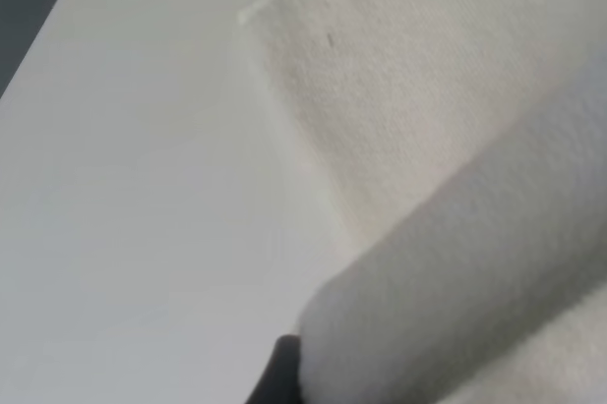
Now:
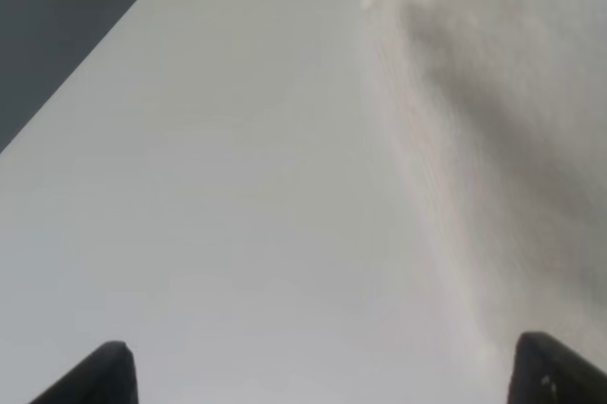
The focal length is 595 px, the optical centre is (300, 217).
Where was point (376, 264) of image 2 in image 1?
[297, 259]
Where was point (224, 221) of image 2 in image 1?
[155, 236]
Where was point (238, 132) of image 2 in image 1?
[156, 148]
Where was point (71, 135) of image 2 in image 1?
[5, 172]
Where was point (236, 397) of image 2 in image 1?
[188, 403]
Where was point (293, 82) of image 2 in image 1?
[200, 92]
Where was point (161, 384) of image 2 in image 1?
[120, 400]
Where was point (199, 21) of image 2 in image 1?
[105, 44]
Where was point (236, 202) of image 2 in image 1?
[163, 216]
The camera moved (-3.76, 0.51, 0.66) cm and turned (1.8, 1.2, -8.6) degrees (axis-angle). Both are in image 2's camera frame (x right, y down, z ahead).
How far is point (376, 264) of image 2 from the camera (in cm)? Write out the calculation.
Match in image 1: (297, 259)
Lens distortion: small
Without the rotation = (297, 259) rotated by (-1.8, -1.2, 8.6) degrees = (277, 276)
Disparity in x = 277 - 376 = -99 px
Pixels from centre = 277 - 300 = -23 px
Depth = (focal length * move right - pixels from centre * move ahead) / disparity = (595 * (-3.76) - (-23) * 0.66) / (-99) = (-2237.2 - (-15.18)) / (-99) = -2222.02 / (-99) = 22.4 cm
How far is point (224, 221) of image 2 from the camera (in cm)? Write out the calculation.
Match in image 1: (155, 236)
Lens distortion: small
Without the rotation = (155, 236) rotated by (-1.8, -1.2, 8.6) degrees = (139, 232)
Disparity in x = 139 - 224 = -85 px
Pixels from centre = 139 - 300 = -161 px
Depth = (focal length * move right - pixels from centre * move ahead) / disparity = (595 * (-3.76) - (-161) * 0.66) / (-85) = (-2237.2 - (-106.26)) / (-85) = -2130.94 / (-85) = 25.1 cm
